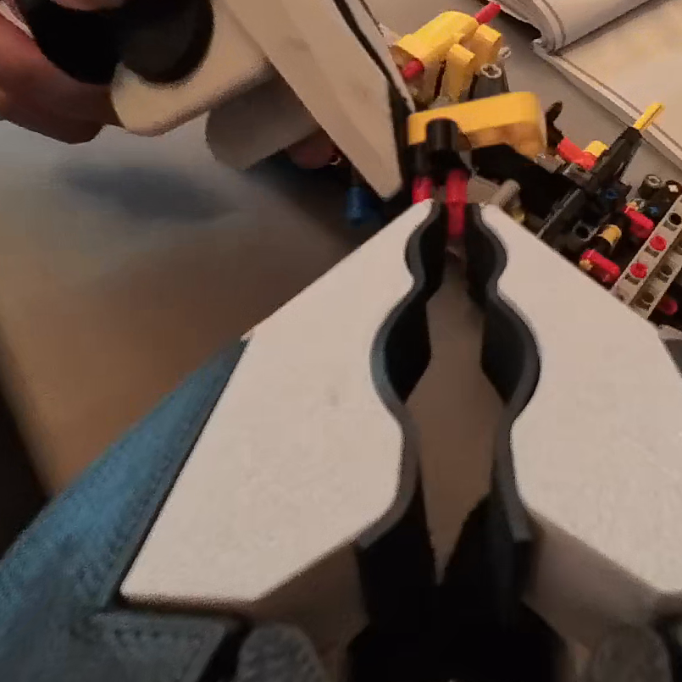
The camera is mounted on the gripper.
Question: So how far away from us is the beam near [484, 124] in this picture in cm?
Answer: Roughly 14.4cm

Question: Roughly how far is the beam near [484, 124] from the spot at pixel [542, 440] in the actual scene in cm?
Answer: Roughly 9.0cm

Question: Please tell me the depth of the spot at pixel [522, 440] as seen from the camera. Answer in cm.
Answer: Roughly 7.8cm

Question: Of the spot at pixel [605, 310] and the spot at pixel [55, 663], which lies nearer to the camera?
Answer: The spot at pixel [55, 663]

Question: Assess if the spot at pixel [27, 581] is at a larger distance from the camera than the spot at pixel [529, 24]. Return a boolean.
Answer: False

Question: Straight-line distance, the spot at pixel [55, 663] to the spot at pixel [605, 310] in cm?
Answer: Roughly 7.6cm

